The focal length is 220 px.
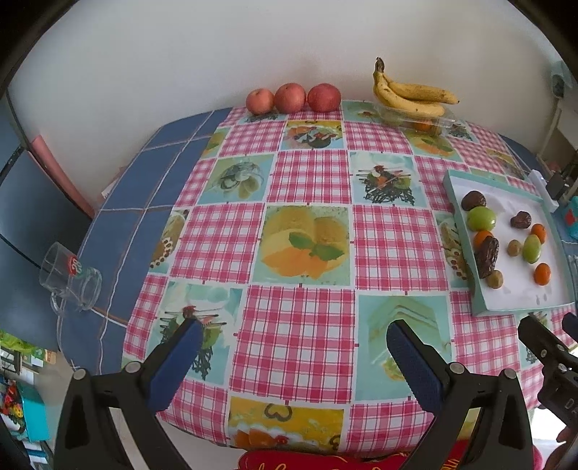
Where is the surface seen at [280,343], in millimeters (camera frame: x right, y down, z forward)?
(-13, 93, 218)

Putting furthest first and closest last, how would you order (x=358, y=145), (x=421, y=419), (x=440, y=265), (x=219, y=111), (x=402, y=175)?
(x=219, y=111) → (x=358, y=145) → (x=402, y=175) → (x=440, y=265) → (x=421, y=419)

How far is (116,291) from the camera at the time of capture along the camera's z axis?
0.904ft

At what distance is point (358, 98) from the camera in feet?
1.505

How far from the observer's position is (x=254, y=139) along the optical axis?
402mm

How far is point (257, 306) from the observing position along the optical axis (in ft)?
0.797

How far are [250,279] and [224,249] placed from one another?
0.060m

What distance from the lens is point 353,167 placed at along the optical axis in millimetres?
334

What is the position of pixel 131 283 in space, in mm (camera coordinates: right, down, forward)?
(-253, 46, 279)

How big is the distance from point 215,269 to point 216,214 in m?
0.093

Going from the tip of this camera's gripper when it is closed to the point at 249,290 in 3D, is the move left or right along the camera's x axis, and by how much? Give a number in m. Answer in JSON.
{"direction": "left", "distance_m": 0.050}

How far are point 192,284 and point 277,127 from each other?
14.00 inches

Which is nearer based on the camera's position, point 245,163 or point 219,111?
point 245,163

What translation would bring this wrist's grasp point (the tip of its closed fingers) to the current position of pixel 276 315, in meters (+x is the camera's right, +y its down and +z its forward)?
(-0.017, 0.032, 0.105)

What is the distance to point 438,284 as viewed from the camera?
0.228 metres

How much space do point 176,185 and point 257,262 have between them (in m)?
0.256

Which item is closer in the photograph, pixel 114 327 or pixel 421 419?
pixel 421 419

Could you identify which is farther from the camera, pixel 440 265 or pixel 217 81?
pixel 217 81

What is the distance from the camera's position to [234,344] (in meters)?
0.221

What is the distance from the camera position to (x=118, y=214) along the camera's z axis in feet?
1.208

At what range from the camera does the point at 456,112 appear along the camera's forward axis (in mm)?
398

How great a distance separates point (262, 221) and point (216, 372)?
0.202 metres

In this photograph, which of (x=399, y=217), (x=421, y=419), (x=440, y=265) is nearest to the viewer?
(x=421, y=419)

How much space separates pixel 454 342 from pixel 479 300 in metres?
0.056

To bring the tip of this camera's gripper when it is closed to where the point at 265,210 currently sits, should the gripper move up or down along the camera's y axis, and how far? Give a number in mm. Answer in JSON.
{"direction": "up", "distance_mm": 97}

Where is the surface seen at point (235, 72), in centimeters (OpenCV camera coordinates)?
(-15.3, -48.4, 43.1)

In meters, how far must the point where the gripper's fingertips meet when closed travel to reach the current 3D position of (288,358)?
0.105
